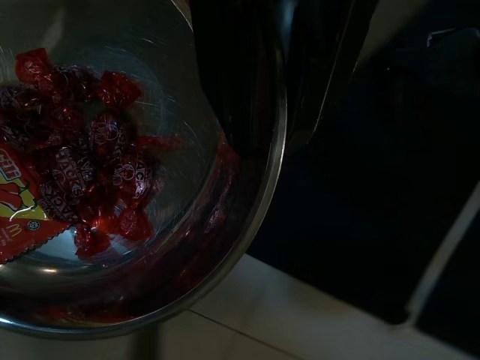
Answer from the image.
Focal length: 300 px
<question>Jaw opening for the red snack packet at (118, 91) (inches)? Tell me briefly.</question>
<answer>0.7 inches wide.</answer>
<question>What is the distance between the camera and the red snack packet at (118, 91) (inches)? Tell me briefly.</question>
<answer>Somewhere near 5.5 inches.</answer>
